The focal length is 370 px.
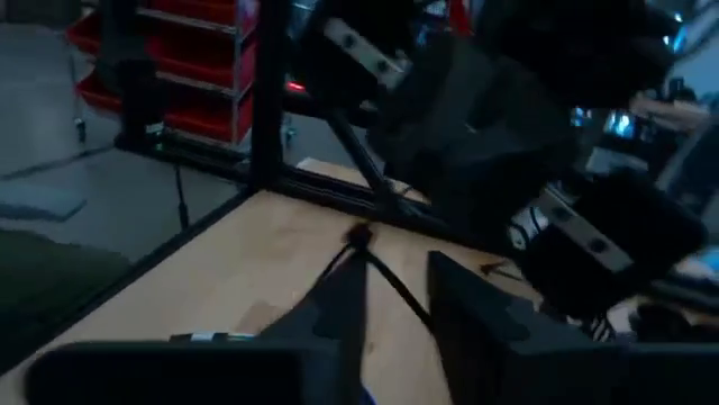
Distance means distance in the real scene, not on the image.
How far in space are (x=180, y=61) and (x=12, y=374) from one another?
2.120 m

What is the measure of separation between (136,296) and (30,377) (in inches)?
14.43

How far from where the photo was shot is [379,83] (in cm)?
16.9

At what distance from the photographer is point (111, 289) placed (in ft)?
1.128

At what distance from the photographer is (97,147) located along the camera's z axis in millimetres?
2058

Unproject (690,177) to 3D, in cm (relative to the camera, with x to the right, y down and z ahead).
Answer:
(174.3, -14.3, 192.7)

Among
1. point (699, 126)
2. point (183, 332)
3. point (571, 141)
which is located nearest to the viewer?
point (571, 141)

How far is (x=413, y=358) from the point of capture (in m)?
0.339

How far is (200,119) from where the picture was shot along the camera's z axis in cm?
199.6

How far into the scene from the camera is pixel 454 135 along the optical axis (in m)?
0.143

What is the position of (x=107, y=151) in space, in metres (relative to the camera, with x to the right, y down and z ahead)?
(-1.455, -0.299, 2.058)

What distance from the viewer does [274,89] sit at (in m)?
0.510

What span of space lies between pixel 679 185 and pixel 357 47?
249.5 cm

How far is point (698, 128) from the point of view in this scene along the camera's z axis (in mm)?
1900

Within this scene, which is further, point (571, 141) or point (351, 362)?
point (571, 141)

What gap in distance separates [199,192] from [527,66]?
0.538 m

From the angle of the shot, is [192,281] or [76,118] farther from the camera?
[76,118]
